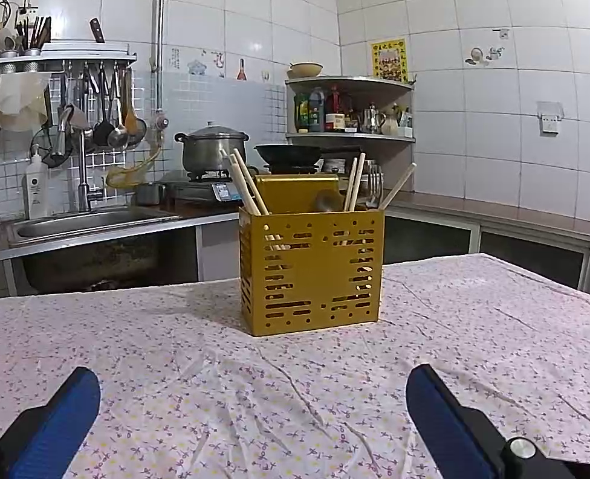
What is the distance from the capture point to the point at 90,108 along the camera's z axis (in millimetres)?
1224

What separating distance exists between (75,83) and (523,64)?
2110 millimetres

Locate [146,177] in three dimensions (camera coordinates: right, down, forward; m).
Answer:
(-0.635, -0.276, 1.514)

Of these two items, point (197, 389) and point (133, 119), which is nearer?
point (197, 389)

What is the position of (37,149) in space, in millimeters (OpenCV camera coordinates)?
(-958, -364, 1140)

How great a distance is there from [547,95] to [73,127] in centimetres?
212.3

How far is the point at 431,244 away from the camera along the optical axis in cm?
156.3

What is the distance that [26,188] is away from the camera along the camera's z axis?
1129mm

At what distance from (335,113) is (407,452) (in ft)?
6.47

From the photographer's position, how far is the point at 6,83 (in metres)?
0.91

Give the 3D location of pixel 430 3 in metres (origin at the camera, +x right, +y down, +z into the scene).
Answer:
(0.850, -1.417, 1.818)

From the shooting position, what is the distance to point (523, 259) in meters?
1.29

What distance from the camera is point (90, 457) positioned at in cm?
18.8

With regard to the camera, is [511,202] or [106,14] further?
[511,202]

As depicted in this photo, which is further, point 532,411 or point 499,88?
point 499,88

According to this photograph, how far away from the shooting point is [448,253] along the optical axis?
150.5 centimetres

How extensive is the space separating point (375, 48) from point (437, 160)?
0.83m

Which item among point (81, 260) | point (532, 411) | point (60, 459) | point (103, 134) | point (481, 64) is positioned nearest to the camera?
point (60, 459)

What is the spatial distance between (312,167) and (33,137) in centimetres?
119.9

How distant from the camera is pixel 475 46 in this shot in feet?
5.59

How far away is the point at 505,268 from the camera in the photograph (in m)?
0.63

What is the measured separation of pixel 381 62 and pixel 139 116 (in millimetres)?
1518

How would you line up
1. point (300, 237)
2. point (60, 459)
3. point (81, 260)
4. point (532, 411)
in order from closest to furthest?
1. point (60, 459)
2. point (532, 411)
3. point (300, 237)
4. point (81, 260)
